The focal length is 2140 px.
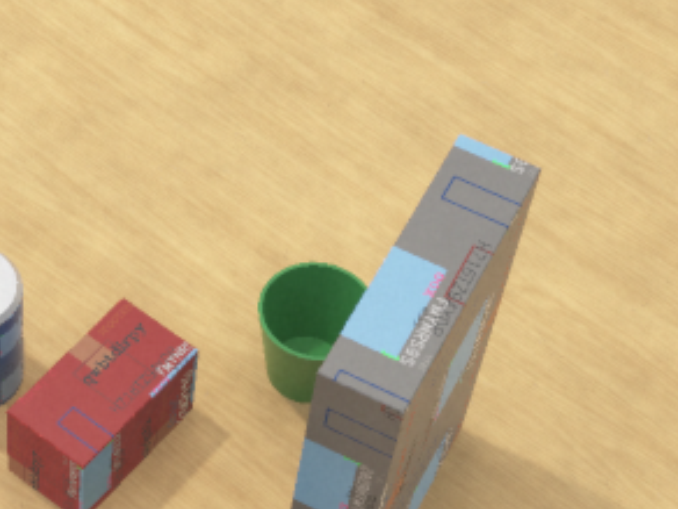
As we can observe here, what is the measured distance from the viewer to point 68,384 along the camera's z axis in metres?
1.436

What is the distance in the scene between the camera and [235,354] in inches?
61.36

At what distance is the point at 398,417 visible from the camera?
47.08 inches

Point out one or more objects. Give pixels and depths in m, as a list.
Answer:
- cup [305,321]: 1.559 m
- box [101,410]: 1.427 m

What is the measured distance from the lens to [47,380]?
1436 mm

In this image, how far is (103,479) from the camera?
4.748 ft

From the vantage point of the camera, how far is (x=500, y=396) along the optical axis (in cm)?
156.3
